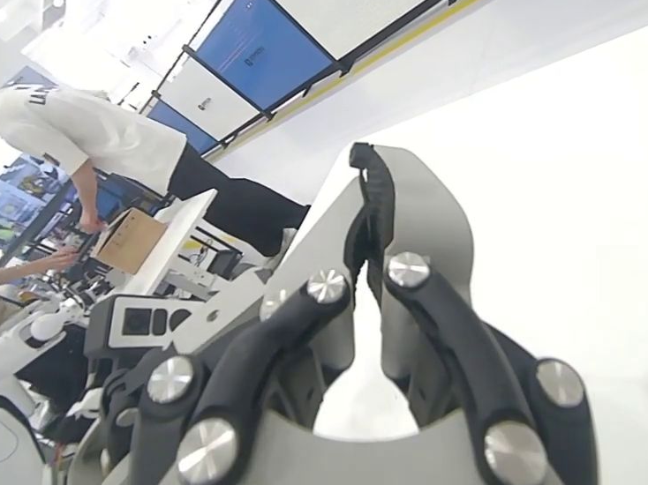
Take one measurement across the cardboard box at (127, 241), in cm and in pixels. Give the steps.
Real size ≈ 24.3 cm
Opposite edges: (110, 266), (147, 214)
Size in the image = √((147 - 110)² + (266 - 214)²) = 64 px
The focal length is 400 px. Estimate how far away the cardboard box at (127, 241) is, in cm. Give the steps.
Depth = focal length · real size / size in the image = 400 · 24.3 / 64 = 151.9 cm
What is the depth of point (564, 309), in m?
0.289
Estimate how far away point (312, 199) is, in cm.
233.0
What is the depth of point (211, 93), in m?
4.189
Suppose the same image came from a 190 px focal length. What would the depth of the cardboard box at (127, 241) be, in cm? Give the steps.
Depth = focal length · real size / size in the image = 190 · 24.3 / 64 = 72.1 cm
